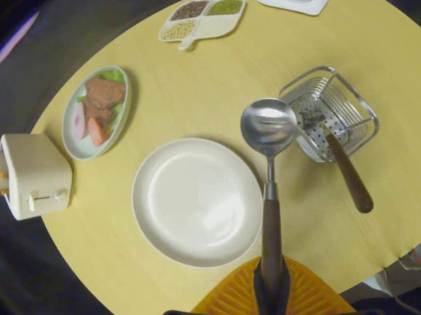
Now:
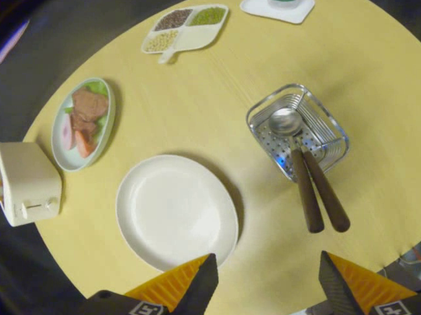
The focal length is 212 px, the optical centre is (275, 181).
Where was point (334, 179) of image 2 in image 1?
[356, 163]
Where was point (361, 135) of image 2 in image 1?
[381, 121]
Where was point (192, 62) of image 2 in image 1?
[211, 49]
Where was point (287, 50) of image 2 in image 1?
[306, 40]
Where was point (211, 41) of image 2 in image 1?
[230, 30]
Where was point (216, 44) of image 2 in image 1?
[235, 33]
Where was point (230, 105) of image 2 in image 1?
[252, 90]
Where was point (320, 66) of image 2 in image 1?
[338, 56]
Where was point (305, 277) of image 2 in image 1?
[329, 263]
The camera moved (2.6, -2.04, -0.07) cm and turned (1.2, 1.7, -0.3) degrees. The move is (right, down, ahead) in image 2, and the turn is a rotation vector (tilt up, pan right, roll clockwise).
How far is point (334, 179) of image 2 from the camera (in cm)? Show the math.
Same point in image 1: (356, 163)
Lens distortion: too large to triangulate
Depth by eye ≈ 30.4 cm
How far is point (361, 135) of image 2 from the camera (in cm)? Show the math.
Same point in image 1: (381, 121)
Lens distortion: too large to triangulate
Depth by eye ≈ 30.1 cm
